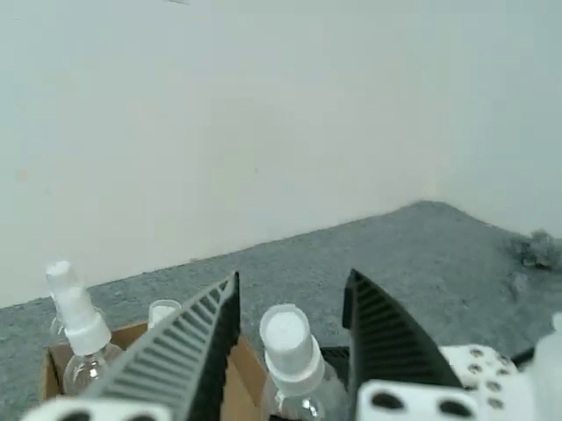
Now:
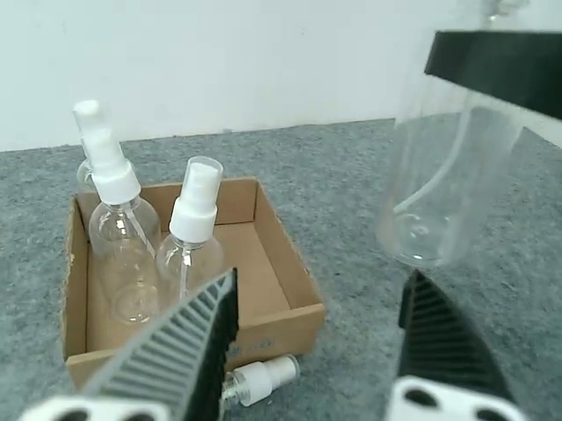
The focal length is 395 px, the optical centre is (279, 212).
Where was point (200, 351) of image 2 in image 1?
on the gripper
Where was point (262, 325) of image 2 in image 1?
out of view
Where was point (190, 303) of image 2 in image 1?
on the gripper
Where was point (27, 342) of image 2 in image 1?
out of view
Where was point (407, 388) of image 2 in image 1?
on the gripper
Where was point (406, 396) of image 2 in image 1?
on the gripper
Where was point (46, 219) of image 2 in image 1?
[19, 377]
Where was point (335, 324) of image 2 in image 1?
out of view
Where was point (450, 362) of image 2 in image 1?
on the gripper
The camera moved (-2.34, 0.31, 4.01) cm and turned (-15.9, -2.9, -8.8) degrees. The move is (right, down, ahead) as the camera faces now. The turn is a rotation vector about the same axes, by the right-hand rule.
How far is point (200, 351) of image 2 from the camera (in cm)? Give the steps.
Same point in image 1: it moves with the camera, so can't triangulate
Depth by eye ≈ 9.2 cm
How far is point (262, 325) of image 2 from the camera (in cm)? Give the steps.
Same point in image 1: out of view, so can't triangulate
Depth by eye ≈ 27.7 cm
